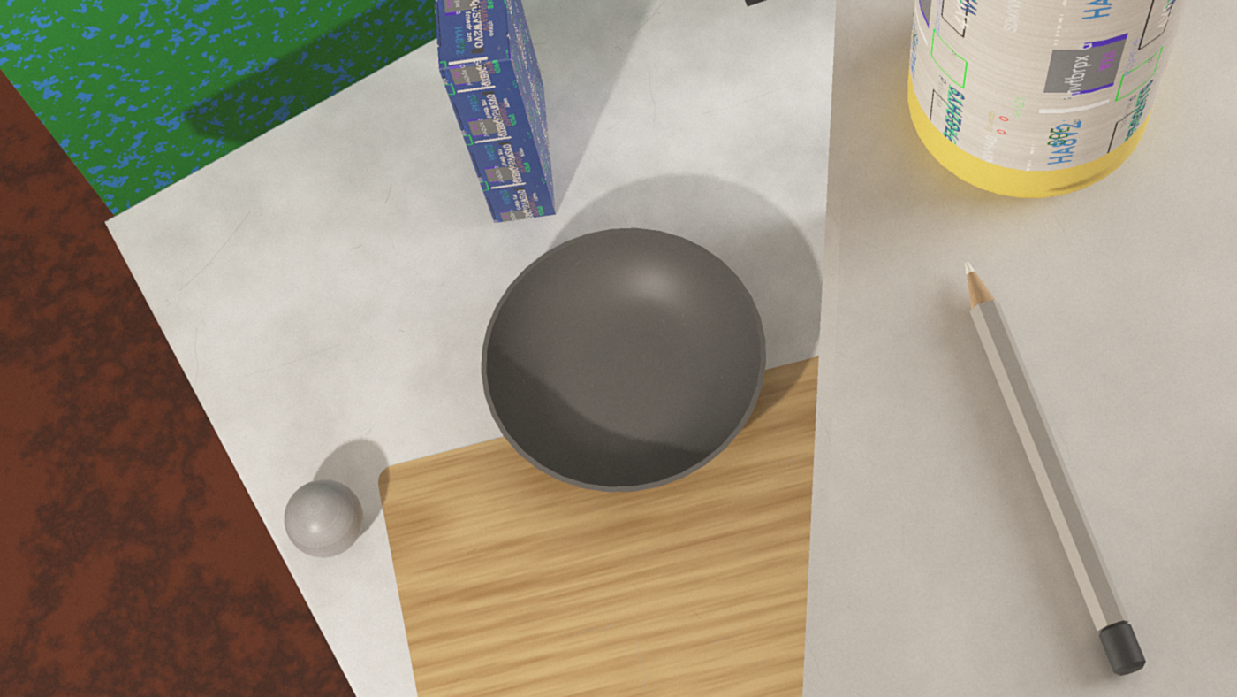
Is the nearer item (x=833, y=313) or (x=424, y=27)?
(x=833, y=313)

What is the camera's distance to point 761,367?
0.984 meters

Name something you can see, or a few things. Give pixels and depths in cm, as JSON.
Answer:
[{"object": "ball", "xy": [323, 518], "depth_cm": 97.5}, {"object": "bowl", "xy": [623, 360], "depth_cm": 103.4}]

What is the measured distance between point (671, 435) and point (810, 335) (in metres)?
0.101

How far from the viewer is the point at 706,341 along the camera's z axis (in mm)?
1029

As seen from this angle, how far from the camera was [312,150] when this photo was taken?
1.117 metres

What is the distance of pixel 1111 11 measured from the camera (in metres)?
0.395

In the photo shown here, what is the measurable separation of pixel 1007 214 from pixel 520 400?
22.42 inches

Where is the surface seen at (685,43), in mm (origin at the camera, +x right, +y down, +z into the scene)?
(42, -190, 1120)

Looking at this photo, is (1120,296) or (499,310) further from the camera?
(499,310)

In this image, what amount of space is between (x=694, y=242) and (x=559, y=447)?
0.501ft

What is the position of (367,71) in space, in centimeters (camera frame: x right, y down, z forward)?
(-18.8, -20.7, 134.2)

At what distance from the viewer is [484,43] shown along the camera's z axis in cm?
92.8

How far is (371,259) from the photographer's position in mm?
1082

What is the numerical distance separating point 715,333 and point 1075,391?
578mm

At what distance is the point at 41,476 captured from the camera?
1795 mm

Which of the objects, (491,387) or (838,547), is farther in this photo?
(491,387)

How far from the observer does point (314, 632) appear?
1702 millimetres
